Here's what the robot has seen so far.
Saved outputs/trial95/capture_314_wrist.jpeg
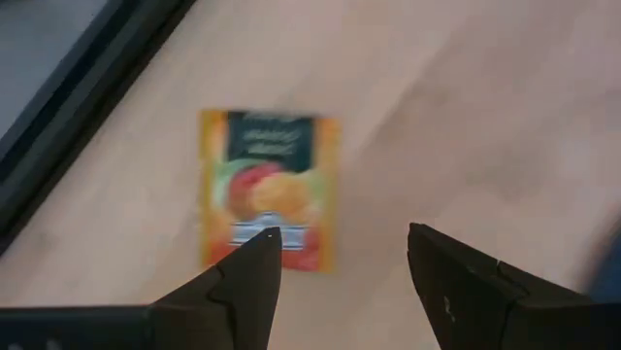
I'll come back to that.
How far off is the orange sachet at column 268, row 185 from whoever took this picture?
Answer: 14.2 centimetres
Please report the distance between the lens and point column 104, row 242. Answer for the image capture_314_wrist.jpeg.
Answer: 14.9 centimetres
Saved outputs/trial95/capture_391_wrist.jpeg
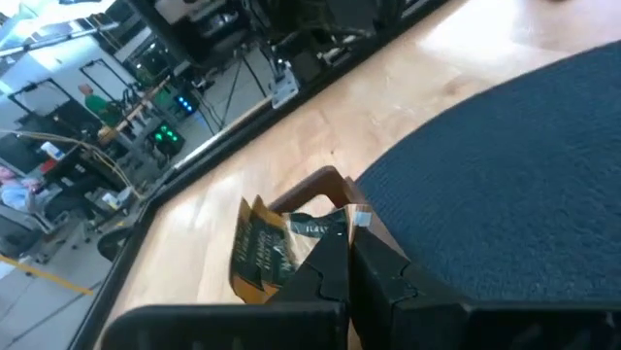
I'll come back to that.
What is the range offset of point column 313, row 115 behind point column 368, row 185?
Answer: 19.0 centimetres
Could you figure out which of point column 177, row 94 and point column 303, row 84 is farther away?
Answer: Point column 177, row 94
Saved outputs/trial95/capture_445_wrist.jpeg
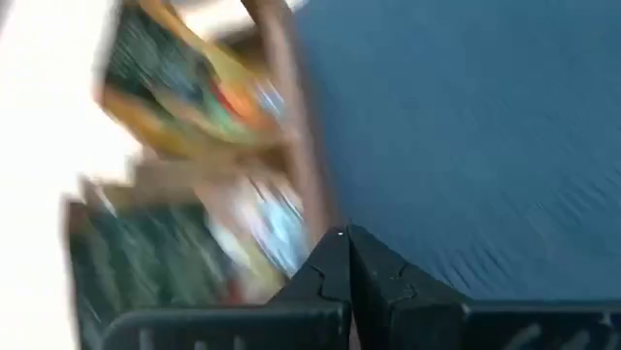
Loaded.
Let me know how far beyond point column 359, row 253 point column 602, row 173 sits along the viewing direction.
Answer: 4.2 centimetres
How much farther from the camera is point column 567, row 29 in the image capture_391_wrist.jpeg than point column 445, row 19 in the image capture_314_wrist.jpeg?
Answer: 10.5 centimetres
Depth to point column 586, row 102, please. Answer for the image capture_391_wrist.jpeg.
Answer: 18.9 centimetres
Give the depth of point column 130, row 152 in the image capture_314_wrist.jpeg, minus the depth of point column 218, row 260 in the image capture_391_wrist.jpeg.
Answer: -17.2 centimetres
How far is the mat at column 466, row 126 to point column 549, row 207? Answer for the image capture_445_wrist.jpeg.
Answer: 4.7 centimetres
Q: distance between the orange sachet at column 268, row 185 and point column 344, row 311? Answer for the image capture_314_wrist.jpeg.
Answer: 7.0 centimetres
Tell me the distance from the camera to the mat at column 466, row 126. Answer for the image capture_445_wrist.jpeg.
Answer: 14.2 centimetres
